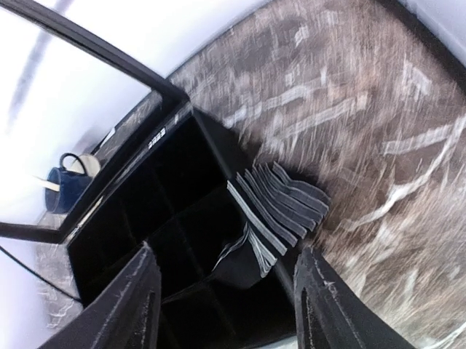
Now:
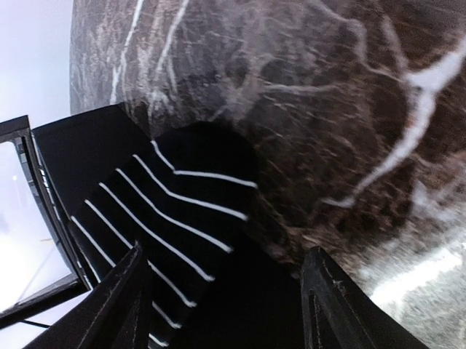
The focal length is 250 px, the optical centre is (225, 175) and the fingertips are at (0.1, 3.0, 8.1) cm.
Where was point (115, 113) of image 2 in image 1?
[226, 136]
